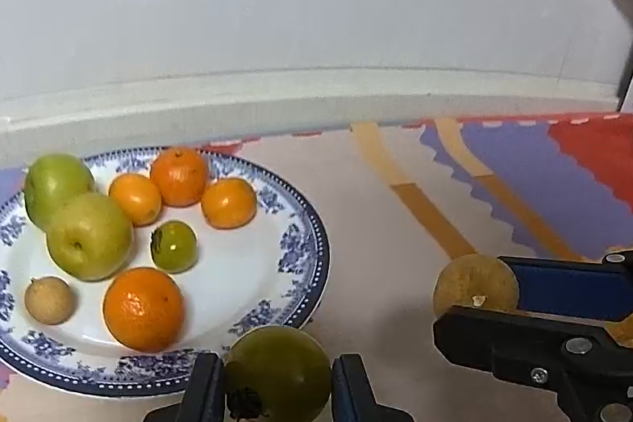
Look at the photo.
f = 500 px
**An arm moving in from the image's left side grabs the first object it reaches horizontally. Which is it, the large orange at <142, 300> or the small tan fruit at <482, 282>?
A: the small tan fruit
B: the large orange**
B: the large orange

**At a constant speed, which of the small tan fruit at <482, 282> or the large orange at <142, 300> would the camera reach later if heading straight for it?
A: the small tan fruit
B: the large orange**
B: the large orange

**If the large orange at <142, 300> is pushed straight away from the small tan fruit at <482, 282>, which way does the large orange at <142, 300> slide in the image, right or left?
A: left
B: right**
A: left

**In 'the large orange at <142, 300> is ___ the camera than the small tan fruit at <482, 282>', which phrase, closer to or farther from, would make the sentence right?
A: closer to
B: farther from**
B: farther from

